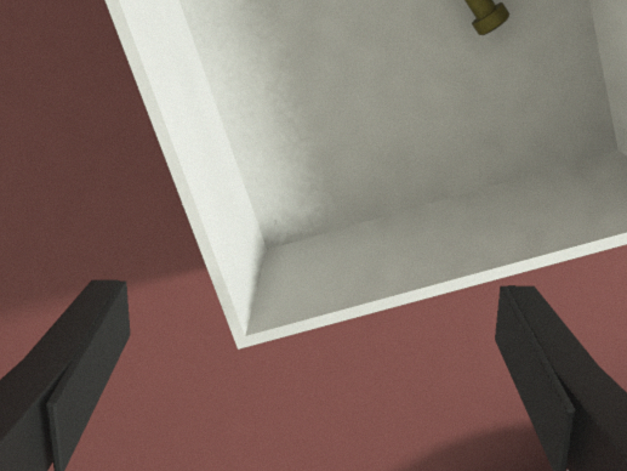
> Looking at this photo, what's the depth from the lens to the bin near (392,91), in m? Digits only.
0.208
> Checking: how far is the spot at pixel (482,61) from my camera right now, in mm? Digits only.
205
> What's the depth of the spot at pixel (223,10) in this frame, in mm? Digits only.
202
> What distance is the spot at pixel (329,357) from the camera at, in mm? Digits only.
239
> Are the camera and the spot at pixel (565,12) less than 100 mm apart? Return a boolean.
False
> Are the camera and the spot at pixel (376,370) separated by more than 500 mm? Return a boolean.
False
